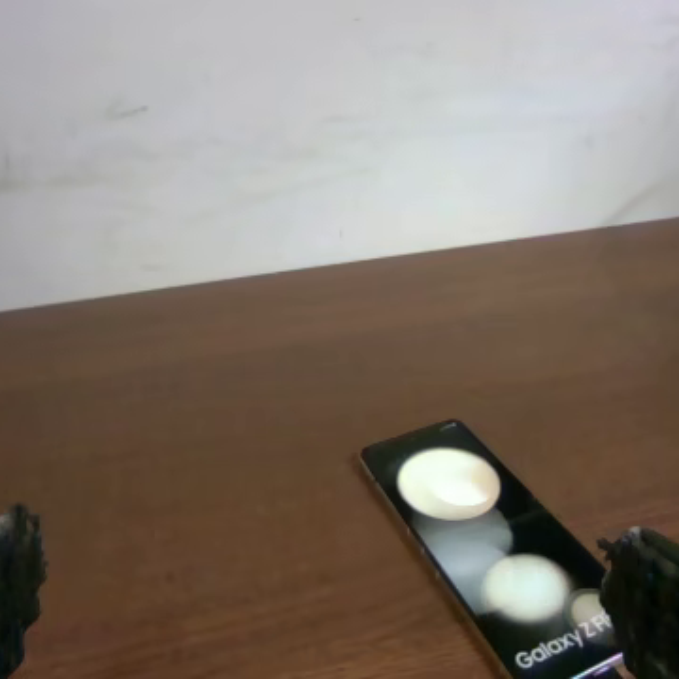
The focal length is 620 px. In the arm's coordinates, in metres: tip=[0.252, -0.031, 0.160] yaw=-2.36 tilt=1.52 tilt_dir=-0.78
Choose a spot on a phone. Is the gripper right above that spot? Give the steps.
Phone: pixel (521, 576)
Where the gripper would land: below the picture
Error right in the picture: about 0.072 m
Error up in the picture: about 0.128 m
Picture right, in the arm's axes = (cos(yaw), sin(yaw)) = (cos(-2.36), sin(-2.36)) = (-0.710, -0.704)
Picture up, in the arm's axes = (-sin(yaw), cos(yaw)) = (0.704, -0.710)
Move = error right * picture right + error up * picture up = 0.072 * (-0.710, -0.704) + 0.128 * (0.704, -0.710) = (0.039, -0.142) m
Target = tip + move = (0.252, -0.031) + (0.039, -0.142) = (0.291, -0.173) m
Length of the move = sqrt(0.039^2 + (-0.142)^2) = 0.147 m
Lined up (within 0.02 m)? 0.147 >= 0.02, so no
